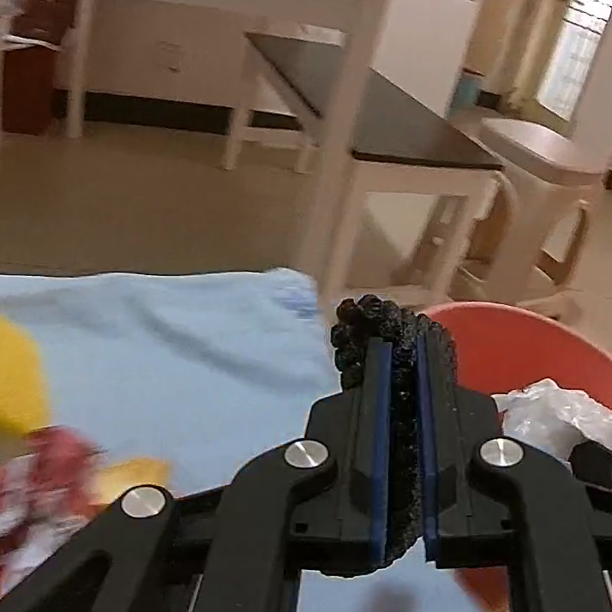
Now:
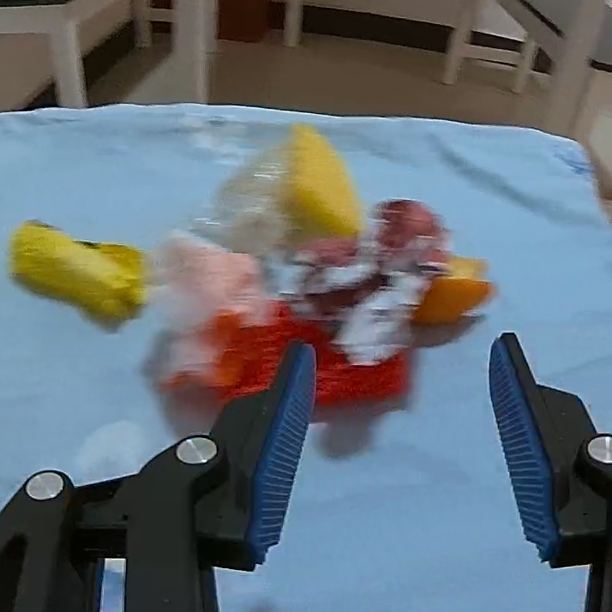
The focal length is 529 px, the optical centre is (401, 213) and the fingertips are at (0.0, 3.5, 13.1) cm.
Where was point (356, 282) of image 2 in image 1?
[6, 531]
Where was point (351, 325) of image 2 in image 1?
[6, 580]
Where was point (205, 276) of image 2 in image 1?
out of view
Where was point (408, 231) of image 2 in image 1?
[53, 468]
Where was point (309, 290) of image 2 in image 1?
out of view
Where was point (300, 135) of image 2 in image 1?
out of view
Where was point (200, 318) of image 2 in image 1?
out of view
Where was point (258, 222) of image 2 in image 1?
out of view
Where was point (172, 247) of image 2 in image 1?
out of view
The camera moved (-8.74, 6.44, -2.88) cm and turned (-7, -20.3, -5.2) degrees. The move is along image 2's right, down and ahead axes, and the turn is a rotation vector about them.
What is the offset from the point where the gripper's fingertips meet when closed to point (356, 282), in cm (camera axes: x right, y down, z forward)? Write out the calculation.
Same point in image 1: (6, 531)
Lens distortion: too large to triangulate
Estimated depth ≈ 22.3 cm
Right of the camera = (x - centre x) × depth / focal length = (356 - 401) × 22.3 / 529 = -1.9 cm
Down from the camera = (y - centre y) × depth / focal length = (282 - 213) × 22.3 / 529 = 2.9 cm
From the fingertips = (right, down, depth) - fingertips = (-1.9, 2.9, 22.3) - (0.0, 3.5, 13.1) = (-1.9, -0.6, 9.2) cm
Between the fingers? no
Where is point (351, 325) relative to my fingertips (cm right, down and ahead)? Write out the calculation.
Same point in image 1: (6, 580)
Lens distortion: too large to triangulate
Estimated depth ≈ 20.9 cm
Right of the camera = (x - centre x) × depth / focal length = (351 - 401) × 20.9 / 529 = -2.0 cm
Down from the camera = (y - centre y) × depth / focal length = (325 - 213) × 20.9 / 529 = 4.4 cm
From the fingertips = (right, down, depth) - fingertips = (-2.0, 4.4, 20.9) - (0.0, 3.5, 13.1) = (-2.0, 0.9, 7.8) cm
Between the fingers? no
